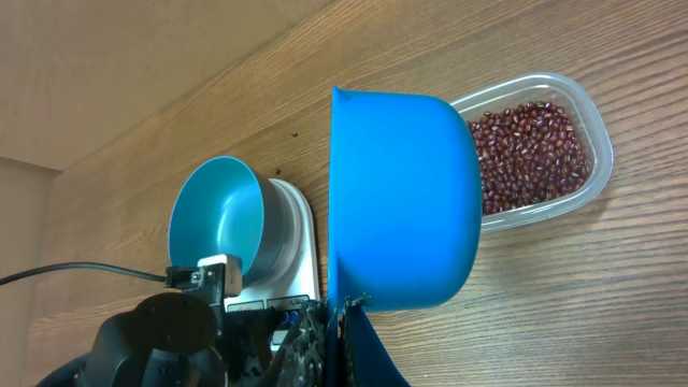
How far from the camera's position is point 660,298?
10.41 inches

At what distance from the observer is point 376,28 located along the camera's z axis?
466mm

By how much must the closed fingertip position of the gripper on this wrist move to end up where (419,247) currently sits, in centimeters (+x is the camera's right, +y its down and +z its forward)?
(2.2, -1.9, 0.2)

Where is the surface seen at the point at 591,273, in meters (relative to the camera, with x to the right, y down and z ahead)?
(0.210, 0.069, 0.290)

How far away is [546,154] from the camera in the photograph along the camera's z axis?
0.29m

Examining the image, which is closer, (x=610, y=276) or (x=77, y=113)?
(x=610, y=276)

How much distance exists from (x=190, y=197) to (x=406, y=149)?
1.353 feet

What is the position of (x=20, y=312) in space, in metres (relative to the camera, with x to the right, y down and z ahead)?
(-0.765, 0.288, 0.828)

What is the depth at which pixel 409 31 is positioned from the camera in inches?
17.24

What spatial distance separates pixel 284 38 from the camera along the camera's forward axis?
56.1 cm

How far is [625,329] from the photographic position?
0.27 m

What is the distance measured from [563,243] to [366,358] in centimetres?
30.9

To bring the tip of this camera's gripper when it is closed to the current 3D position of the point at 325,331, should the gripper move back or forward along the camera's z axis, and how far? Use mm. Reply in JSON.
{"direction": "back", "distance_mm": 21}

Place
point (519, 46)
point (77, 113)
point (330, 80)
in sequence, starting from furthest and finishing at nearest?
point (77, 113)
point (330, 80)
point (519, 46)

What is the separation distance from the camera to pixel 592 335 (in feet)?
0.92

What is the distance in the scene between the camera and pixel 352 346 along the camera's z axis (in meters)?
0.07

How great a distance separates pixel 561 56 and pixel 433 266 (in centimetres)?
34.1

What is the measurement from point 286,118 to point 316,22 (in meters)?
0.16

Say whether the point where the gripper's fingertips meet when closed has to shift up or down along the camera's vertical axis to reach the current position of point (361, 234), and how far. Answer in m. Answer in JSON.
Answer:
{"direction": "up", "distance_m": 0.023}

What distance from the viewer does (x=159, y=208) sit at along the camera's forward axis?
645 mm

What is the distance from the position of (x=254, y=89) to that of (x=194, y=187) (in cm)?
21.0

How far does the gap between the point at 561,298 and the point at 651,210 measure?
0.10 metres

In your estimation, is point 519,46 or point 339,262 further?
point 519,46

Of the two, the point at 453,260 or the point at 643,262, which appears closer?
the point at 453,260

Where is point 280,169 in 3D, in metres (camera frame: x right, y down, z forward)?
(-0.088, -0.032, 0.504)

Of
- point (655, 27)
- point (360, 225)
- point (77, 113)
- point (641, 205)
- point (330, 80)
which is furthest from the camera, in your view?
point (77, 113)

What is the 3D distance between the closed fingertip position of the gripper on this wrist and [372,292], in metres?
0.01
